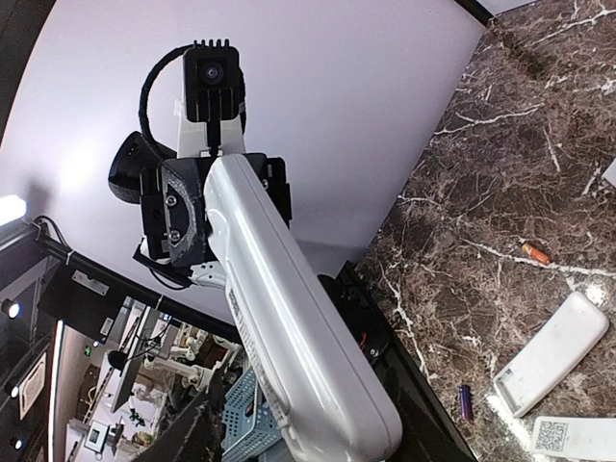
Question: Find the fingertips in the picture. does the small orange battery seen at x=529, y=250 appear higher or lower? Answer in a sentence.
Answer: In the picture, the small orange battery seen at x=529, y=250 appears higher than the fingertips.

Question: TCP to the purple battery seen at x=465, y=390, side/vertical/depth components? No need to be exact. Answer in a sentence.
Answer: The three-part move needed to put the fingertips on the purple battery seen at x=465, y=390 is 189 mm right, 212 mm down and 144 mm forward.

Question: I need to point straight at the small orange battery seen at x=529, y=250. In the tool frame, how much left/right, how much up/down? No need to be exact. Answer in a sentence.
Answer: To line the gripper up with the small orange battery seen at x=529, y=250 in its own frame, it should move 264 mm right and 69 mm down.

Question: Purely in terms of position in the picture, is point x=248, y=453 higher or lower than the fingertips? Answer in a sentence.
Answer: Point x=248, y=453 is lower in the picture.

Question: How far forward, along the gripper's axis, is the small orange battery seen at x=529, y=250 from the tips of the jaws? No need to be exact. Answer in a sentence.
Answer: Only counting the approach direction, the small orange battery seen at x=529, y=250 is forward of the fingertip plane by 214 mm.

